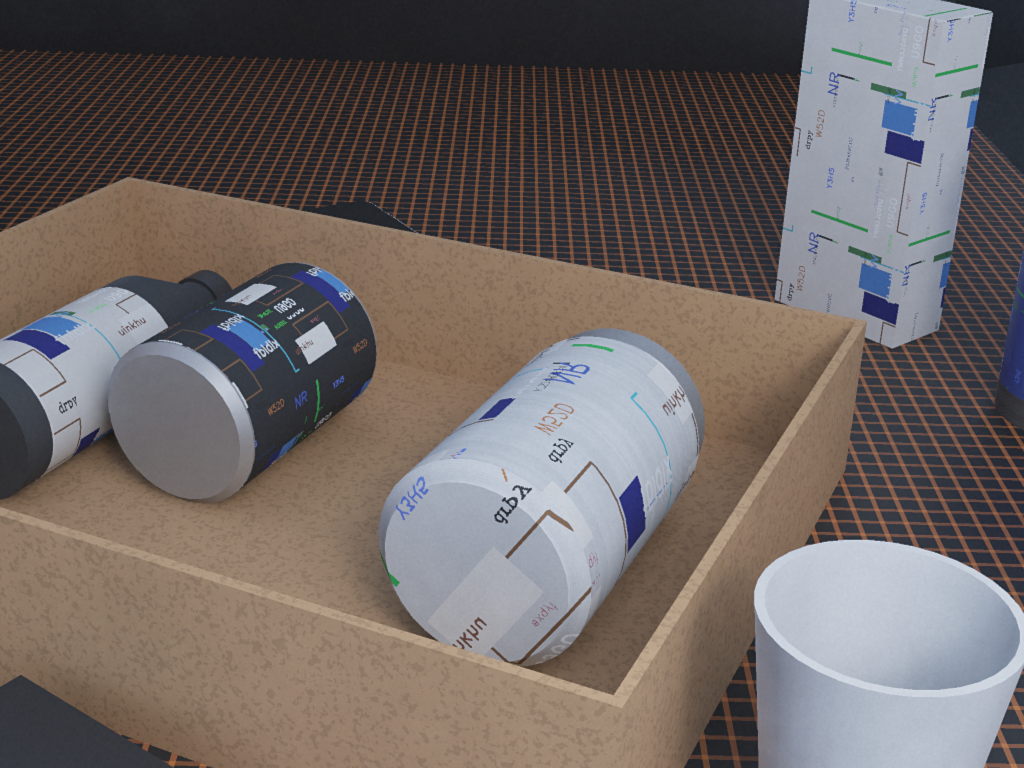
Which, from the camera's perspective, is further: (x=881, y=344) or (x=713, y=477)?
(x=881, y=344)

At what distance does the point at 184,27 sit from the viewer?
1332 mm

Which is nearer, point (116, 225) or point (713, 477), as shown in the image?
point (713, 477)

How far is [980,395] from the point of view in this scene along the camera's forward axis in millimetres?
759

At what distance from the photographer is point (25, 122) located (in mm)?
1140

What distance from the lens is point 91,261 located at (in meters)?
0.778

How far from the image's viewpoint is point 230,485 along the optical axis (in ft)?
2.021

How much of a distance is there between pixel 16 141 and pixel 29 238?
1.318ft

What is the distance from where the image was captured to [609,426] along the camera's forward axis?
1.789ft

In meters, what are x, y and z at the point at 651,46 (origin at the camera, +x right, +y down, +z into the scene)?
(0.126, -0.305, 1.337)

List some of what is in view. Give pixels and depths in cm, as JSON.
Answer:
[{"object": "can", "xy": [241, 381], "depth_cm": 60.3}, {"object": "jar", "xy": [543, 496], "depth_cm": 49.8}]

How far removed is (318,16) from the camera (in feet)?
4.354

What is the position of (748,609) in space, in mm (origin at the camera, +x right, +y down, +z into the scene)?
(86, 82, 541)

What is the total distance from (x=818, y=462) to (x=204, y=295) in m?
0.316

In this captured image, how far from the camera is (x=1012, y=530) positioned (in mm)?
640

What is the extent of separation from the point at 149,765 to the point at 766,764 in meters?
0.189

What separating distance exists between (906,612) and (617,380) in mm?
159

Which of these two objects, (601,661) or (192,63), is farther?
(192,63)
